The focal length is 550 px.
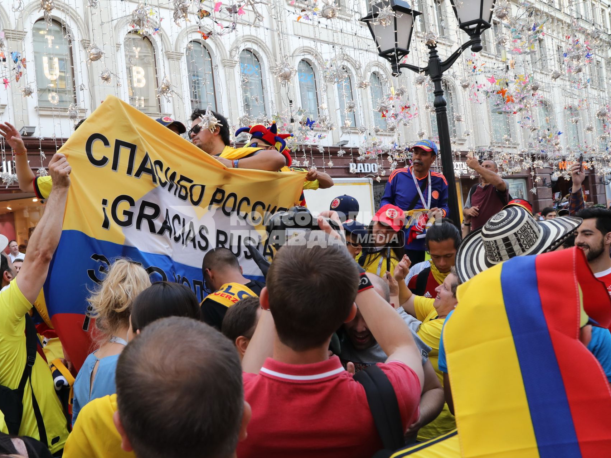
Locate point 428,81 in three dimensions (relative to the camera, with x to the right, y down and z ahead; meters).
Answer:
(2.72, -3.28, 12.13)

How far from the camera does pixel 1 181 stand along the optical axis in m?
10.5

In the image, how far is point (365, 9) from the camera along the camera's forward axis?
16.1m

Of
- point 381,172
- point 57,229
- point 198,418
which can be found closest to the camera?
point 198,418

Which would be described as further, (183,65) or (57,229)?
(183,65)

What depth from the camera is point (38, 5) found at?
36.2 ft

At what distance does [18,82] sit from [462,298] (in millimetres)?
11025

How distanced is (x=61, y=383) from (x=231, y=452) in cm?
188

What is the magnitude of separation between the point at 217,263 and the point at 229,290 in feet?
1.39

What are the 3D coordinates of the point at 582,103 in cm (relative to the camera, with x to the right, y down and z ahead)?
(784, -355, 1550)

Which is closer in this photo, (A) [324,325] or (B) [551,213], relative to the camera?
(A) [324,325]

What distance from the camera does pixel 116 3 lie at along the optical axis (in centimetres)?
1179

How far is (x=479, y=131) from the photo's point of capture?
20.8m

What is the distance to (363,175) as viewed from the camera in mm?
17379

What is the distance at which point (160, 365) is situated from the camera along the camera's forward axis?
122cm

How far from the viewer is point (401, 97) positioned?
13.7 metres

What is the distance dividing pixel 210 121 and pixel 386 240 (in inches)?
70.3

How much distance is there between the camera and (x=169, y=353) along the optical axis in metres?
1.24

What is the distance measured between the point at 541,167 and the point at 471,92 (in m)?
6.59

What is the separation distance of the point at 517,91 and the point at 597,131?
15271 millimetres

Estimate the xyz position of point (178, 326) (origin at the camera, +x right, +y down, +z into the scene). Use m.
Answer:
(-0.30, 0.23, 1.31)

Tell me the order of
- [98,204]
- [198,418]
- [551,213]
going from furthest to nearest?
[551,213] → [98,204] → [198,418]

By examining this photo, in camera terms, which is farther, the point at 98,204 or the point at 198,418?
the point at 98,204
